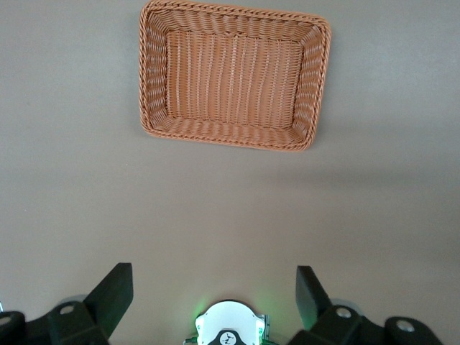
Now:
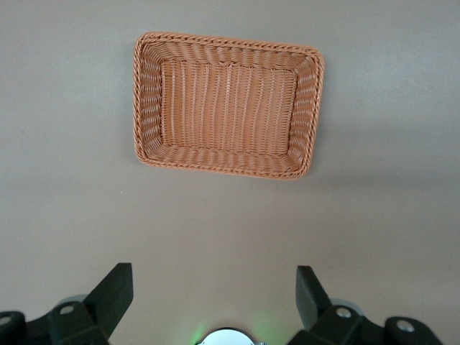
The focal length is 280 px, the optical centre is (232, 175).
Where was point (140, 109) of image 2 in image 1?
[146, 79]
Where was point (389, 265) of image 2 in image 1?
[390, 240]
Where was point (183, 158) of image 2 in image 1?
[188, 129]
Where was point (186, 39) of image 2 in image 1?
[192, 6]
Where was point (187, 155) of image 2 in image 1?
[193, 127]
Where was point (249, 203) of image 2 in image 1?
[253, 177]
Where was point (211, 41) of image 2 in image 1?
[217, 9]
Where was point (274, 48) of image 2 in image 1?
[281, 17]
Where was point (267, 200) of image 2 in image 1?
[270, 173]
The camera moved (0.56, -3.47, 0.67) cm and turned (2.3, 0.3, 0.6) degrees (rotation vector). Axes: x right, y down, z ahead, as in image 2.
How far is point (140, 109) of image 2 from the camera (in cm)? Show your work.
Same point in image 1: (146, 79)
Lens distortion: small
Without the rotation = (146, 79) rotated by (-2.3, -0.3, -0.6) degrees = (145, 92)
Parallax in y = 92 - 109 = -17 px
Pixels from centre = 92 - 175 = -83 px
Depth = (focal length * move down - pixels from centre * move ahead) / parallax = (280 * (-3.47) - (-83) * 0.67) / (-17) = (-971.6 - (-55.61)) / (-17) = -915.99 / (-17) = 53.9 cm
